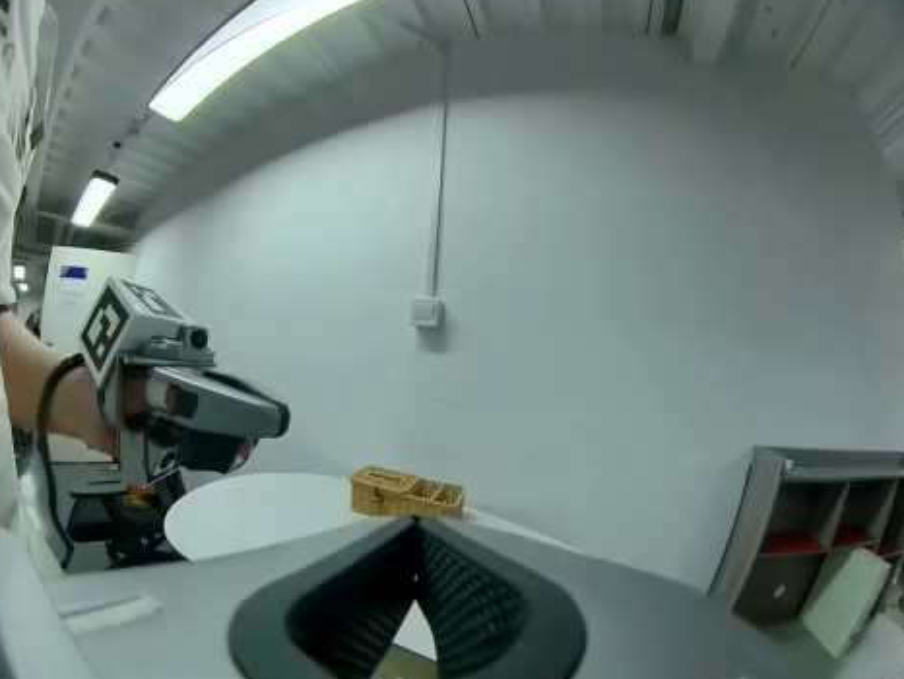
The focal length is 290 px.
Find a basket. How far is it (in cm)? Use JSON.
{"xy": [406, 495], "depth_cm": 73.5}
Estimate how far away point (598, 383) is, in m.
0.748
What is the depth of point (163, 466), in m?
0.213
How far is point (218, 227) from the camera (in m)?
1.456
